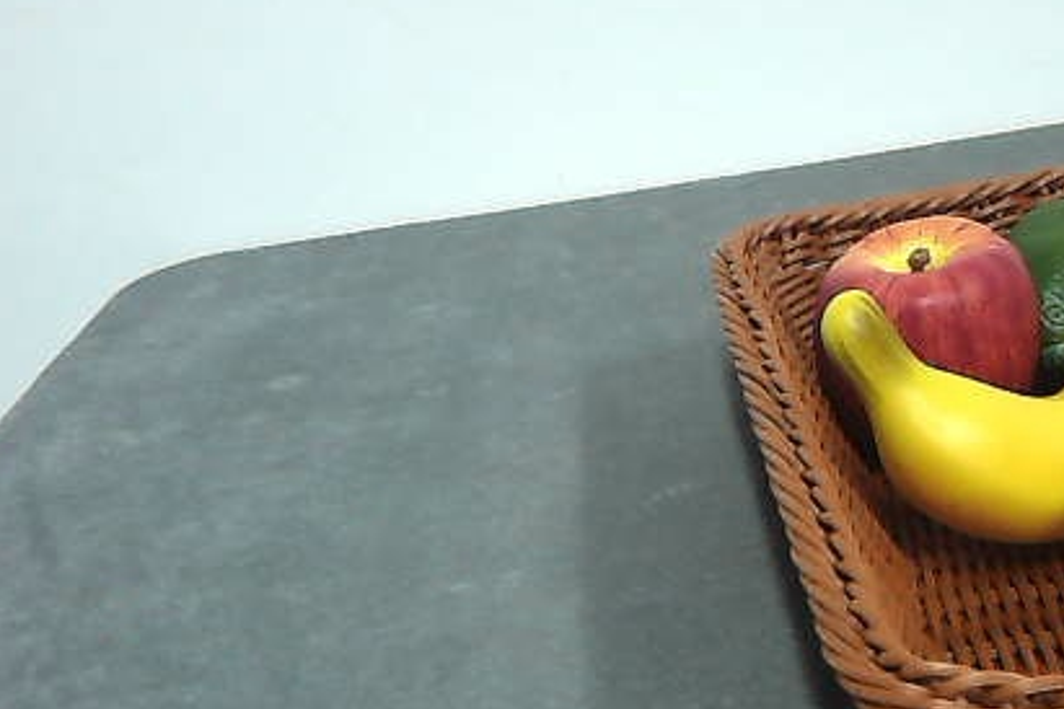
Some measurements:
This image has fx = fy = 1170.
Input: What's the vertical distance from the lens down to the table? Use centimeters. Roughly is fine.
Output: Approx. 21 cm.
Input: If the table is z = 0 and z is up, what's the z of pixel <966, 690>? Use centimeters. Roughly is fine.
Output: Approx. 6 cm.
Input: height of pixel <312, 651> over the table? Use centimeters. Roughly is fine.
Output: Approx. 0 cm.
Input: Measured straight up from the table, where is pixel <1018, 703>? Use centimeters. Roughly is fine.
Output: Approx. 6 cm.
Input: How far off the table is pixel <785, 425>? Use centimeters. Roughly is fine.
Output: Approx. 6 cm.
